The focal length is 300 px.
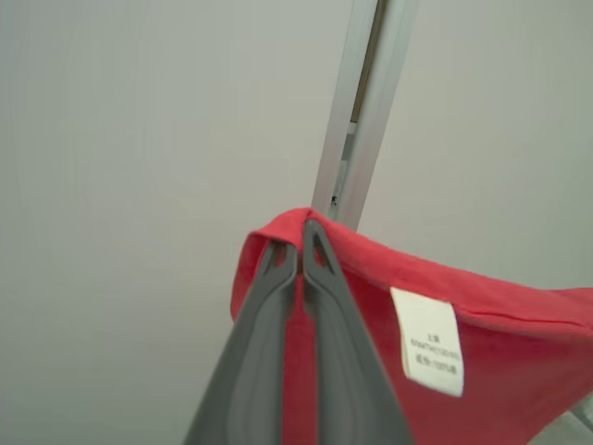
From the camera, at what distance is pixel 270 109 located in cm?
35.4

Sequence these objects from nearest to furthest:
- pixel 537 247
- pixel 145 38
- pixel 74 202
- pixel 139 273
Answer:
1. pixel 145 38
2. pixel 74 202
3. pixel 139 273
4. pixel 537 247

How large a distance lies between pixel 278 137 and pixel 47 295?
354 millimetres

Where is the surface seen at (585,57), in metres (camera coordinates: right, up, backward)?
(0.460, 0.263, -0.457)

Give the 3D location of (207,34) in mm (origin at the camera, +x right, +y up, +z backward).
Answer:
(-94, 197, -305)

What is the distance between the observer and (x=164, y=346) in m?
0.440

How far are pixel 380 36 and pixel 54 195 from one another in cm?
42.8

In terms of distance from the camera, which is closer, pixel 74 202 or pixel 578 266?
pixel 74 202

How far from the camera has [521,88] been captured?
44.6 cm

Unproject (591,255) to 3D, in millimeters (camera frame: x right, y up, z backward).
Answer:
(640, -72, -646)

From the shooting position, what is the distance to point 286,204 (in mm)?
408

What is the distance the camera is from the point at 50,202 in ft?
1.066

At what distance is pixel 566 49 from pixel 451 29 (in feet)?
0.720

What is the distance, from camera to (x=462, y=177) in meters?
0.478

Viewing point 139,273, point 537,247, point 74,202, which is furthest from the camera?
point 537,247

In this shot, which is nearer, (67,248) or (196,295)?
(67,248)

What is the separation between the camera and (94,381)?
43.1 cm

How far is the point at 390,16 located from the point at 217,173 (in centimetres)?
28.4

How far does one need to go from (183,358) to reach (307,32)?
47.8 centimetres

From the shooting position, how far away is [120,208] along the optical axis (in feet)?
1.144

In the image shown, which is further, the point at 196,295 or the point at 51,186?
the point at 196,295

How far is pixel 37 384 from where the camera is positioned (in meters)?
0.409

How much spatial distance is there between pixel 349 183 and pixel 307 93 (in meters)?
0.138
